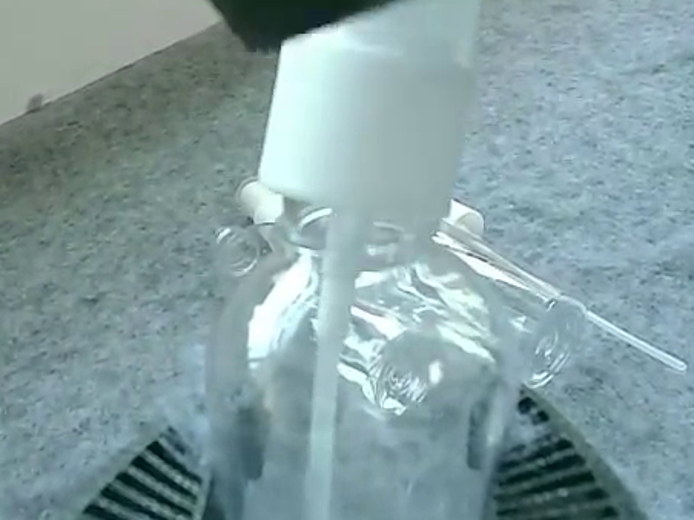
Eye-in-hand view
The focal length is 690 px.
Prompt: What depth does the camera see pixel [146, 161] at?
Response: Roughly 39.3 cm from the viewpoint.

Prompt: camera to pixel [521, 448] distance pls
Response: The depth is 9.9 cm.

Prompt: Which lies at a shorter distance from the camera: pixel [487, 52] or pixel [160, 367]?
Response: Pixel [160, 367] is in front.

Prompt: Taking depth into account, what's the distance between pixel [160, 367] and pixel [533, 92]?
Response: Approximately 26.5 cm.

